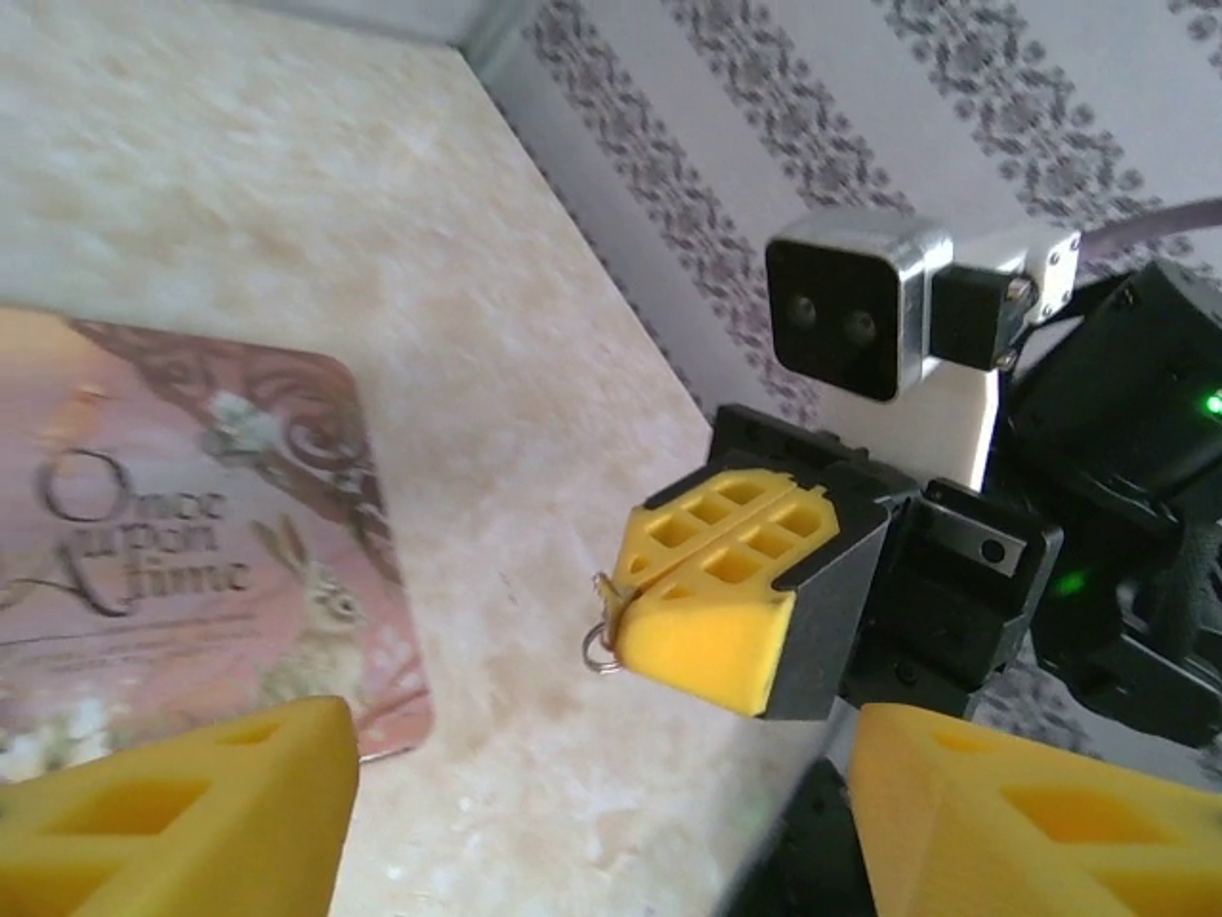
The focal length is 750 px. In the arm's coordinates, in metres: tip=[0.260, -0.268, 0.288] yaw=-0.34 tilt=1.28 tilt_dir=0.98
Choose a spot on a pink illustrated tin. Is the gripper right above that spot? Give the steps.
Pink illustrated tin: pixel (172, 554)
Spot straight below the gripper: below the picture
Offset right in the picture ~ -0.036 m
Offset up in the picture ~ 0.110 m
Picture right, in the arm's axes = (cos(yaw), sin(yaw)) = (cos(-0.34), sin(-0.34)) = (0.943, -0.333)
Picture up, in the arm's axes = (-sin(yaw), cos(yaw)) = (0.333, 0.943)
Move = offset right * picture right + offset up * picture up = -0.036 * (0.943, -0.333) + 0.110 * (0.333, 0.943) = (0.003, 0.116) m
New position = tip + move = (0.260, -0.268) + (0.003, 0.116) = (0.263, -0.152) m
Distance to move = sqrt(0.003**2 + 0.116**2) = 0.116 m
Lined up (within 0.02 m)? 0.116 >= 0.02, so no
